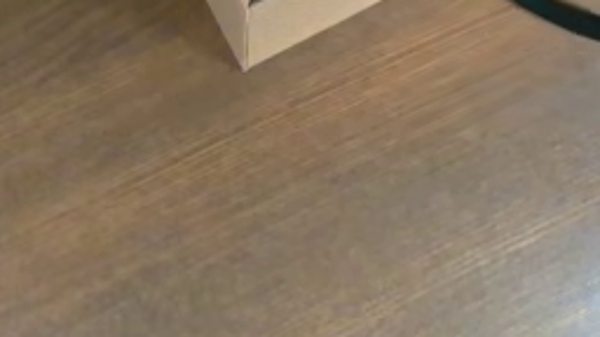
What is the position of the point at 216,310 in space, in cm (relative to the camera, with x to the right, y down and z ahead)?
(-3.8, 6.4, 34.9)

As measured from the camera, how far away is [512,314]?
0.359m

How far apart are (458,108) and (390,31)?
4.9 centimetres

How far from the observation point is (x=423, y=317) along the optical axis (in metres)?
0.356

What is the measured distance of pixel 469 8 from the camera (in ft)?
1.207

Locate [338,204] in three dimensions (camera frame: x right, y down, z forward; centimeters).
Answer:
(1.7, 1.6, 35.6)

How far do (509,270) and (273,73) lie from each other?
0.466 ft

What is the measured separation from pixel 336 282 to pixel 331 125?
0.072m

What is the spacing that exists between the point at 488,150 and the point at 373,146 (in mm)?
54

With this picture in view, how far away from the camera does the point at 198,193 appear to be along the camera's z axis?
352 mm

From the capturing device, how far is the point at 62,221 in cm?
34.7

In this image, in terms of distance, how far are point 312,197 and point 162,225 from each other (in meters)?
0.070

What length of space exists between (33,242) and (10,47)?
0.092 m

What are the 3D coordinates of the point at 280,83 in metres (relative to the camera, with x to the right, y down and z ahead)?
(-0.010, -0.041, 0.359)

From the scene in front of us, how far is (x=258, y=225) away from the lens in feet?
1.158

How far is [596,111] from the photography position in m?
0.368

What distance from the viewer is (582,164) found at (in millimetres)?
366

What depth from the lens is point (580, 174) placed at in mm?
366
